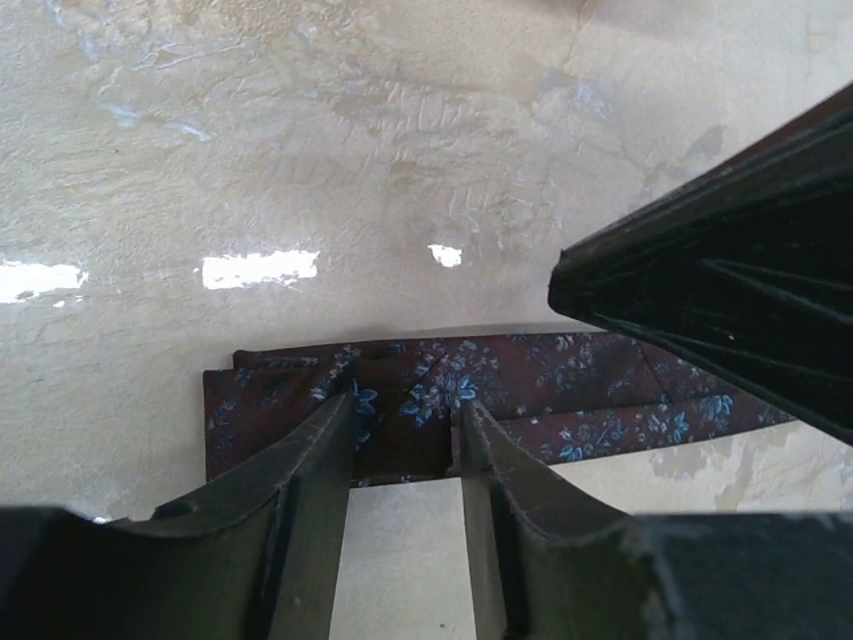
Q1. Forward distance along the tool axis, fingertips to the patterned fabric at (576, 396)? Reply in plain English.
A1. 3.2 cm more.

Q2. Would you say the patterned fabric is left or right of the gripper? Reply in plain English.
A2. Right, I think.

